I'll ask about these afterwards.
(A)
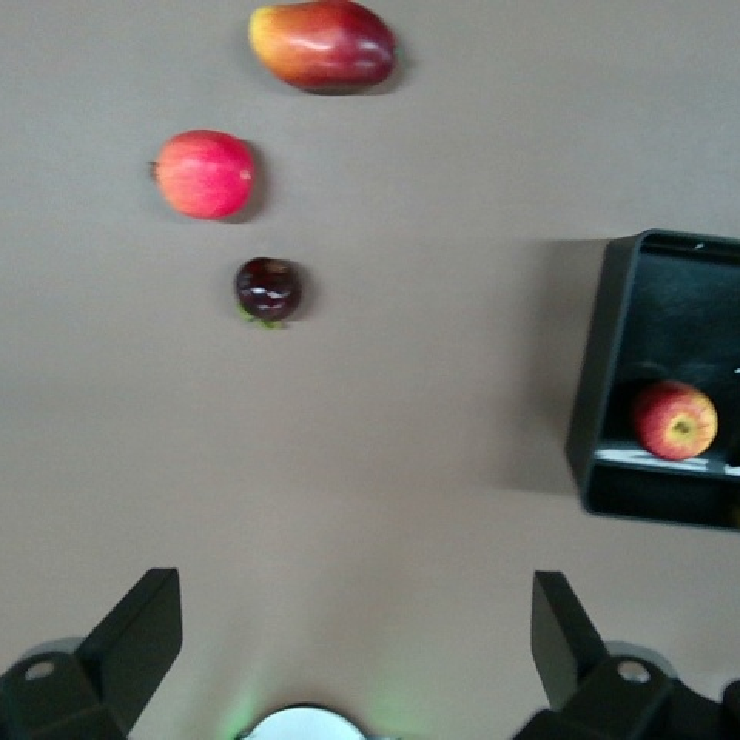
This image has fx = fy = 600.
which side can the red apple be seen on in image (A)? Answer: Right.
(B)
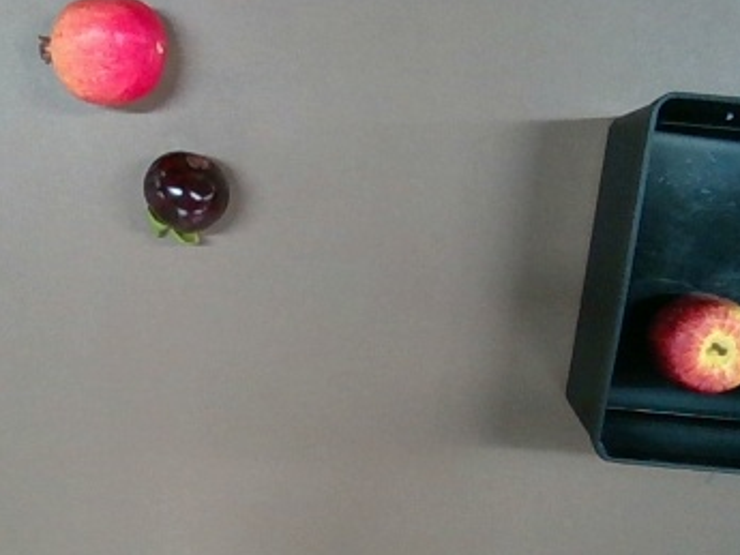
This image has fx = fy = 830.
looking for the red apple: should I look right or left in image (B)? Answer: Right.
